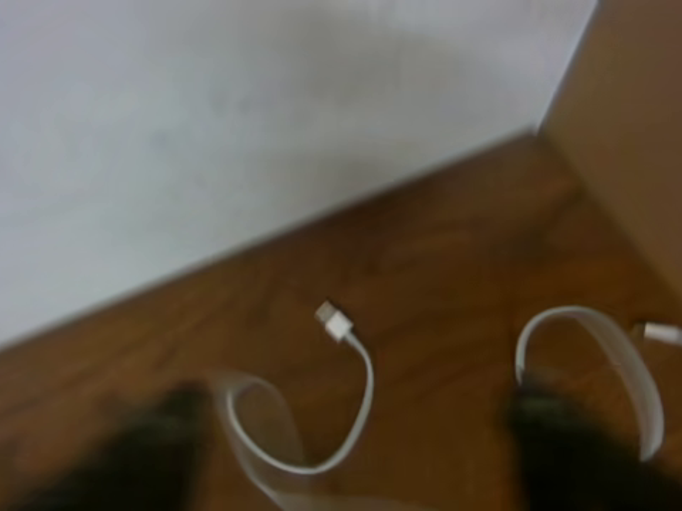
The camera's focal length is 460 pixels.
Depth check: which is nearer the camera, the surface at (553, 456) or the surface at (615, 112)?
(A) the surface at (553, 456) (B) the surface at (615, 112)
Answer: A
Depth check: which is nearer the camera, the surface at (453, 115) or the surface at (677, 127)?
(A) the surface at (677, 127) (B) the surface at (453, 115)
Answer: A
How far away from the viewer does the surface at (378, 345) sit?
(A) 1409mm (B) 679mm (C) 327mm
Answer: C
